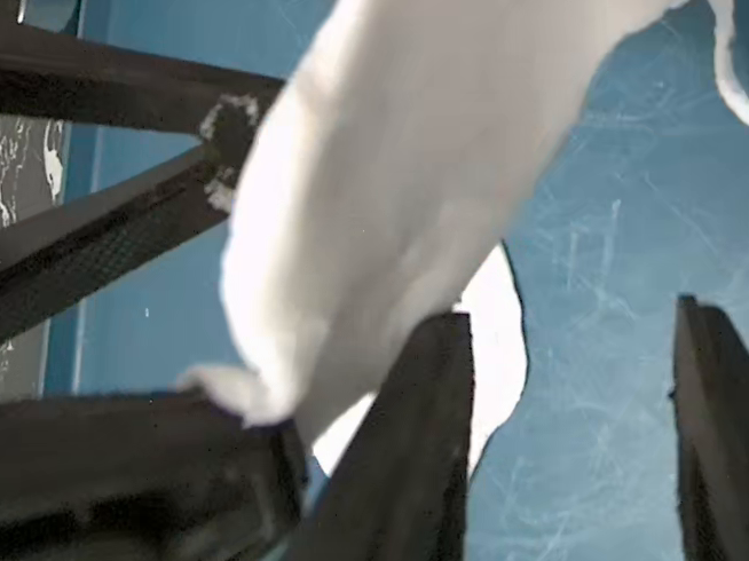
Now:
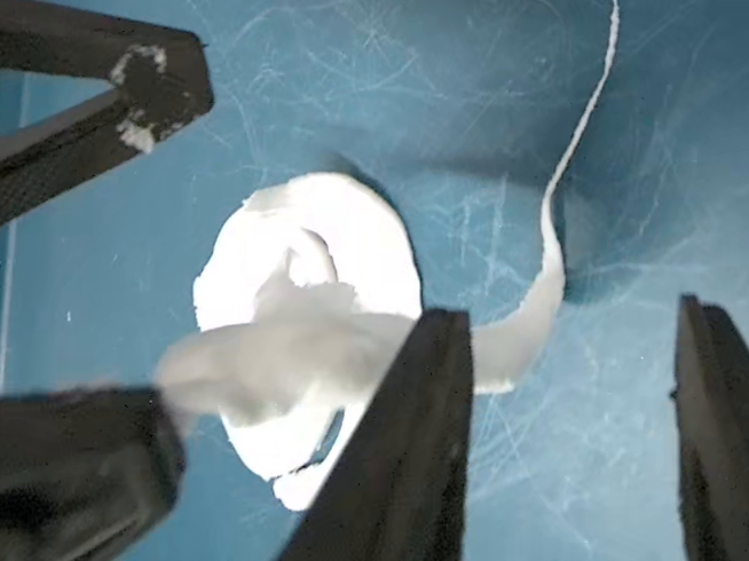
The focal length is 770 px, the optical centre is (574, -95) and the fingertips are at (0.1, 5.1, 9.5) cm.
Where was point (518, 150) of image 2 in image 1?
[631, 177]
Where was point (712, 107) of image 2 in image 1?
out of view
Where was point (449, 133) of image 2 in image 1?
[555, 155]
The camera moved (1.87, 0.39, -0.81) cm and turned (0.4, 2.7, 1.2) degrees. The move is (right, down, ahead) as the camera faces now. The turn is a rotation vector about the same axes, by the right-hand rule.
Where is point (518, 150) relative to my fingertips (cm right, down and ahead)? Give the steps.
In image 1: (631, 177)
Lens distortion: small
Without the rotation = (631, 177) rotated by (-0.4, -2.7, -1.2) degrees = (600, 181)
Shift in x = 600 - 518 = 82 px
Pixels from centre = 600 - 574 = 26 px
Depth = (focal length · move right - pixels from centre · move ahead) / shift = (770 · 1.87 - 26 · (-0.81)) / 82 = (1439.9 - (-21.06)) / 82 = 1460.96 / 82 = 17.8 cm
Right of the camera ≈ -1.3 cm
Down from the camera ≈ 5.3 cm
From the fingertips = (right, down, depth) - fingertips = (-1.3, 5.3, 17.8) - (0.1, 5.1, 9.5) = (-1.4, 0.2, 8.3) cm
Between the fingers? no
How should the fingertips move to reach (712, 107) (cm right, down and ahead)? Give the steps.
In image 1: out of view, so can't triangulate
Depth by eye ≈ 15.2 cm
Right of the camera ≈ 2.7 cm
Down from the camera ≈ 3.7 cm
From the fingertips = (right, down, depth) - fingertips = (2.7, 3.7, 15.2) - (0.1, 5.1, 9.5) = (2.6, -1.4, 5.7) cm
Between the fingers? no
